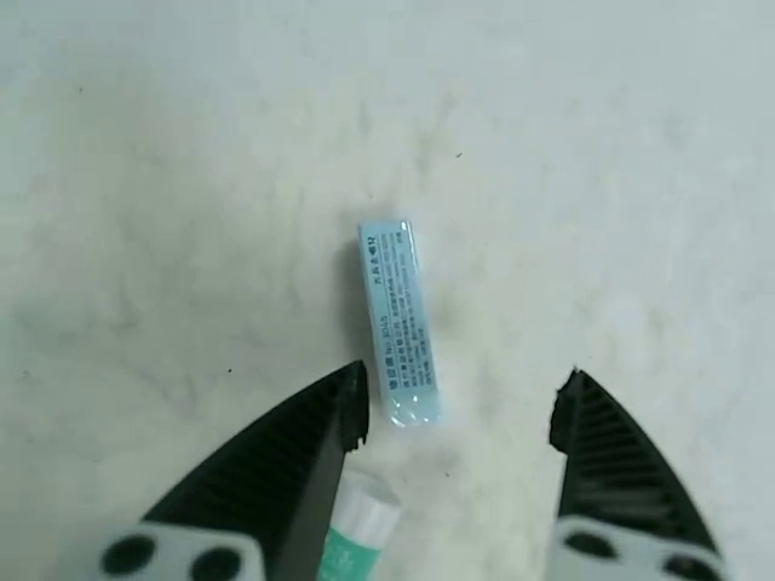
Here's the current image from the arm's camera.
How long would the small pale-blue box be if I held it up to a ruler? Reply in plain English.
6.2 cm end to end.
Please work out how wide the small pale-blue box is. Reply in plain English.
It measures about 1.6 cm.
